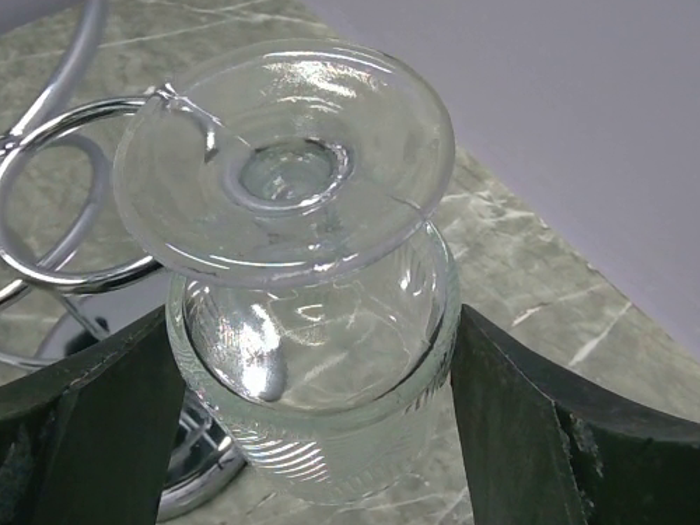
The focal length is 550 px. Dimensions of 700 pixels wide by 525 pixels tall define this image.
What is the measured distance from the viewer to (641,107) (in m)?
0.288

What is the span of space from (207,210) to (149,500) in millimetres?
67

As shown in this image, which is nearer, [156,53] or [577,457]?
[577,457]

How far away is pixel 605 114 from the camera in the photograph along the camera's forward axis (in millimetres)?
309

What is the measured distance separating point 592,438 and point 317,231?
49mm

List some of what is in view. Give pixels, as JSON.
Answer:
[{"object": "wine glass rack", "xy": [13, 216]}, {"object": "clear inverted wine glass", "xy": [300, 279]}]

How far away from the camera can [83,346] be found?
1.085 feet

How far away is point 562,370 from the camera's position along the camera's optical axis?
9.9 centimetres

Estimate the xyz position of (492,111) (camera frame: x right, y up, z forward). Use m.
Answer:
(0.099, 0.106, 0.385)

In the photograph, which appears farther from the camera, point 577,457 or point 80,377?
point 80,377

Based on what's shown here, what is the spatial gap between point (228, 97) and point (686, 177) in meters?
0.268

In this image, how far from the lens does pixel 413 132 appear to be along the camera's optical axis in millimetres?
97

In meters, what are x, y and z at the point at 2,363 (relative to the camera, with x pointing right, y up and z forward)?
(-0.217, -0.063, 0.338)

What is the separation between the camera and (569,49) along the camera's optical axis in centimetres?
30.8

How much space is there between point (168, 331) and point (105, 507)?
0.131ft

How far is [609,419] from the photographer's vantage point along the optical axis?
0.244 ft

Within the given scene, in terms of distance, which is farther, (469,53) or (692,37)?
(469,53)

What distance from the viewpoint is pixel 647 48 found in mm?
269
